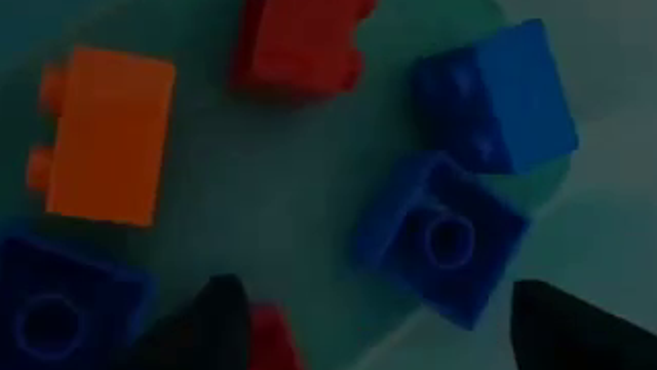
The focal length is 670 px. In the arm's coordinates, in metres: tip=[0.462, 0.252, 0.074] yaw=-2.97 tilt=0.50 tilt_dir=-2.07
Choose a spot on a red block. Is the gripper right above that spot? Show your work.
Red block: at (302, 7)
Spot straight below the gripper: (292, 281)
Gap right in the picture ~ -0.007 m
Gap up in the picture ~ 0.058 m
Picture right, in the arm's axes = (cos(yaw), sin(yaw)) = (cos(-2.97), sin(-2.97)) = (-0.985, -0.171)
Picture up, in the arm's axes = (-sin(yaw), cos(yaw)) = (0.171, -0.985)
Move = gap right * picture right + gap up * picture up = -0.007 * (-0.985, -0.171) + 0.058 * (0.171, -0.985) = (0.017, -0.056) m
New position = tip + move = (0.462, 0.252) + (0.017, -0.056) = (0.479, 0.196) m
Length of the move = sqrt(0.017**2 + (-0.056)**2) = 0.059 m
Lined up (within 0.02 m)? 0.059 >= 0.02, so no
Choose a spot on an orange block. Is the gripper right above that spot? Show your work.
Orange block: at (105, 134)
Spot straight below the gripper: (292, 281)
Gap right in the picture ~ -0.044 m
Gap up in the picture ~ 0.031 m
Picture right, in the arm's axes = (cos(yaw), sin(yaw)) = (cos(-2.97), sin(-2.97)) = (-0.985, -0.171)
Picture up, in the arm's axes = (-sin(yaw), cos(yaw)) = (0.171, -0.985)
Move = gap right * picture right + gap up * picture up = -0.044 * (-0.985, -0.171) + 0.031 * (0.171, -0.985) = (0.049, -0.023) m
New position = tip + move = (0.462, 0.252) + (0.049, -0.023) = (0.511, 0.229) m
Length of the move = sqrt(0.049**2 + (-0.023)**2) = 0.054 m
Lined up (within 0.02 m)? 0.054 >= 0.02, so no
